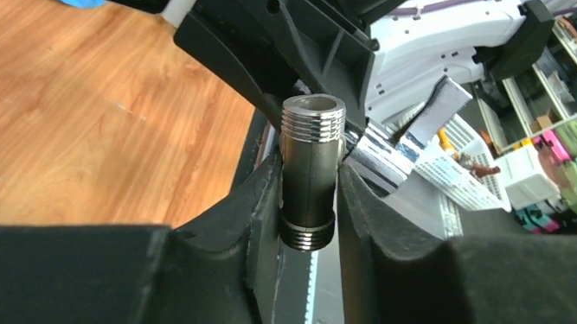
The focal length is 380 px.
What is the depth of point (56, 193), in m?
0.375
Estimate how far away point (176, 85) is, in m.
0.553
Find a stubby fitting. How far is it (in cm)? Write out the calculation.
Position in the image: (314, 112)
Endpoints: (306, 251), (315, 94)
Apparent size = √((315 − 306)² + (251 − 94)²) = 157 px
Actual size ≈ 5.5 cm
Distance = focal length × actual size / apparent size = 380 × 5.5 / 157 = 13.3 cm
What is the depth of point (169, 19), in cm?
22.9
